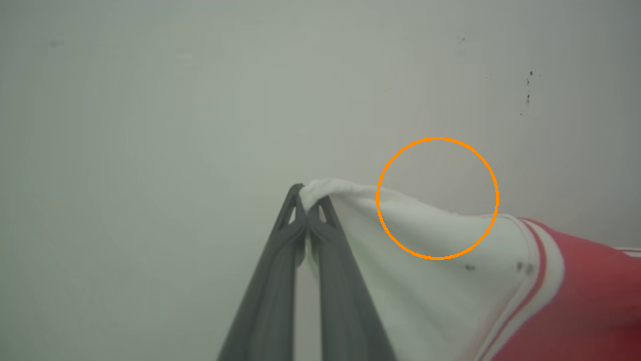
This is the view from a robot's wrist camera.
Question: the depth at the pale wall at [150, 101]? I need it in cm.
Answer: approx. 33.1 cm

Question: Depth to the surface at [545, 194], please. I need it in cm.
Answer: approx. 28.6 cm

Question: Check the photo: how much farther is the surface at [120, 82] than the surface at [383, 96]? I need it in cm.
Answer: approx. 5.0 cm

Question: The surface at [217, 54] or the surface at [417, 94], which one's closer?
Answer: the surface at [417, 94]

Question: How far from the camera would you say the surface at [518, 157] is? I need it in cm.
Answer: approx. 28.0 cm

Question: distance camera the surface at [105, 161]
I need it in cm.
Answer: approx. 33.1 cm

